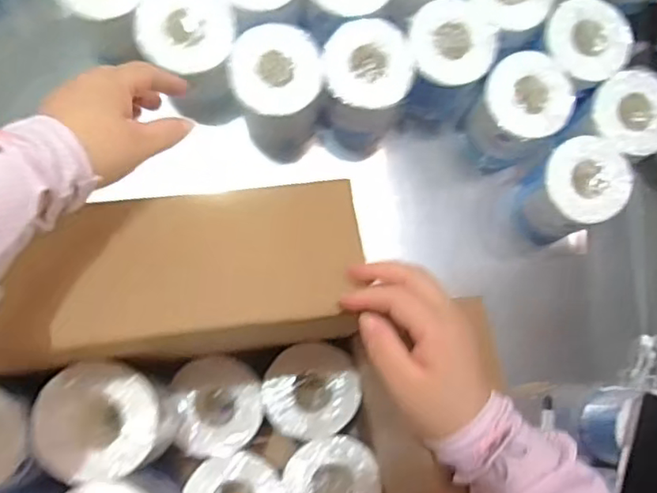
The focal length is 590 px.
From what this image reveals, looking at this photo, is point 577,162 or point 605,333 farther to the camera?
point 605,333

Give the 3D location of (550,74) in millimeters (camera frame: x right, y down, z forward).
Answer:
(262, -197, 719)

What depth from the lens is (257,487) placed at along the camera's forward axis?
0.59 metres

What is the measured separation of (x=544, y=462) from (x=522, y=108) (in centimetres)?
45.9

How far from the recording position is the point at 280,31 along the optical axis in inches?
27.56

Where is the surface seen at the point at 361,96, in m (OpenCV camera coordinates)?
(0.038, -0.162, 0.687)

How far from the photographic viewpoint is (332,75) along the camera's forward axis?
688 millimetres

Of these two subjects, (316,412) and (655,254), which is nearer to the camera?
(316,412)

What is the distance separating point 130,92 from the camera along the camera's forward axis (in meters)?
0.42

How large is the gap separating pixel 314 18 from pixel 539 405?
0.56m

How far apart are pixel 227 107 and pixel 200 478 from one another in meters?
0.45

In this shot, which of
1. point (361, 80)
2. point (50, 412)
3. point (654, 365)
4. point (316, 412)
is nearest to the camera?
point (50, 412)

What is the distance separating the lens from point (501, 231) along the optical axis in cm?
83.3

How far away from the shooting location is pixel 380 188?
90.5 cm

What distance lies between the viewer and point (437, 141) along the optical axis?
33.46 inches

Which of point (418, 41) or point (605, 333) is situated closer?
point (418, 41)

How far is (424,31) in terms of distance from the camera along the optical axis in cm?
70.9

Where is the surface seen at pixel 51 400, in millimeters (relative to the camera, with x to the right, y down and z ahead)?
(-229, 129, 488)

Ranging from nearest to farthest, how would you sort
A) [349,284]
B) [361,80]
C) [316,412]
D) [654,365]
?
[349,284] → [316,412] → [361,80] → [654,365]

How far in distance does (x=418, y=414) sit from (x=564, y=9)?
0.58 meters

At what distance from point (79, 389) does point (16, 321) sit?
0.309ft

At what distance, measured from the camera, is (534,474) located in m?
0.35

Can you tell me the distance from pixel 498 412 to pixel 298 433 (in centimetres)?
28.8
